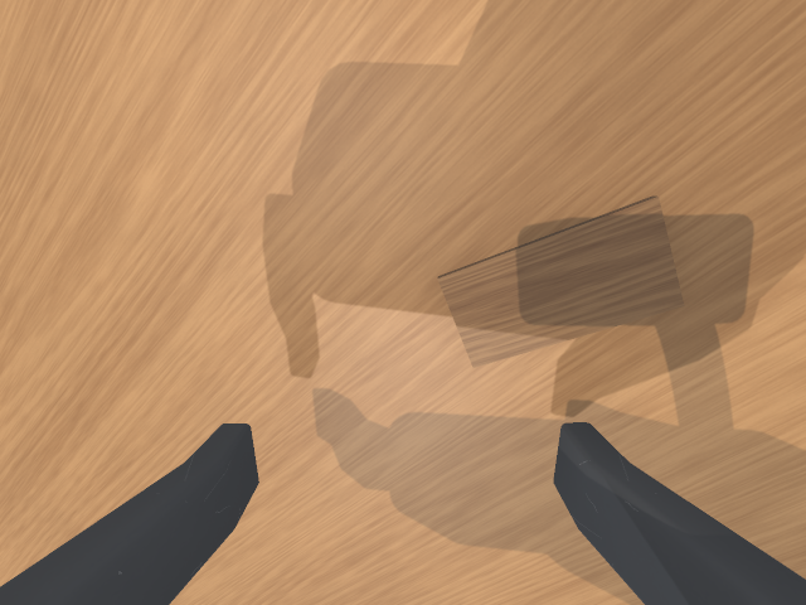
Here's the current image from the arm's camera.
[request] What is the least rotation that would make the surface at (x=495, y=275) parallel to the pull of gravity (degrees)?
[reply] 90°.
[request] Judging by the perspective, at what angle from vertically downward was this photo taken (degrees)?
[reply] 20°.
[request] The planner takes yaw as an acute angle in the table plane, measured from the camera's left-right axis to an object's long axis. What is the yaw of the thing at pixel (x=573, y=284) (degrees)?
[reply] 23°.
